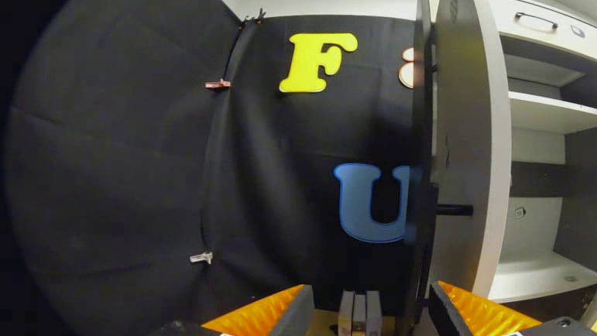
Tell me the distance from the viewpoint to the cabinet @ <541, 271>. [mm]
roughly 341 millimeters
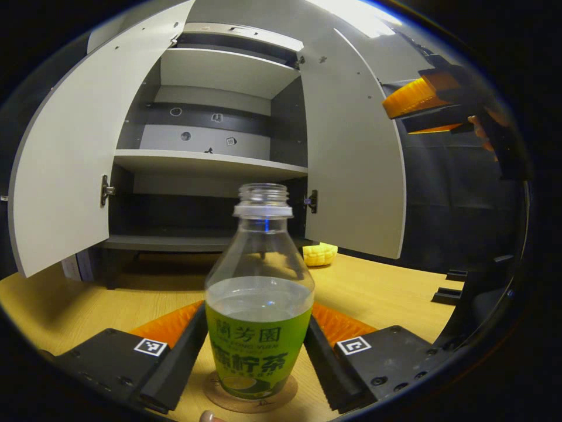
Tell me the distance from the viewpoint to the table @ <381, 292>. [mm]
roughly 408 millimeters
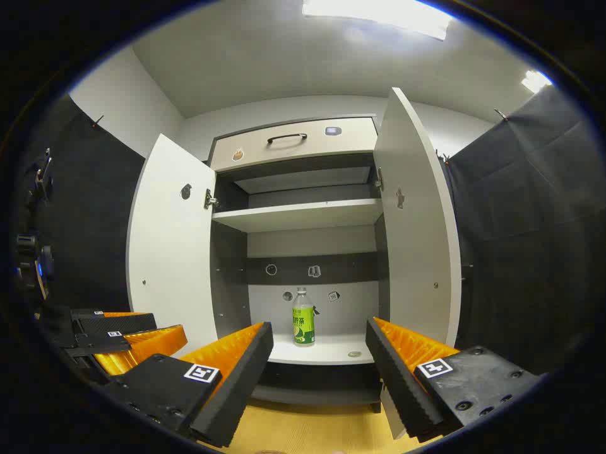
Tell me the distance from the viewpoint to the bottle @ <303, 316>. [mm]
roughly 516 millimeters
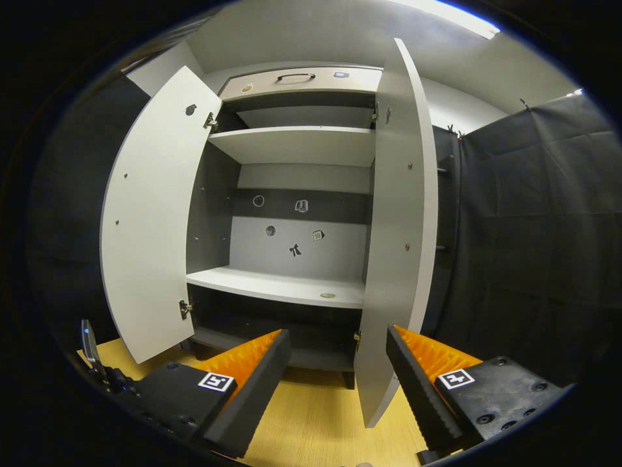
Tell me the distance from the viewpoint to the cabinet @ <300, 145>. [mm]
roughly 545 millimeters
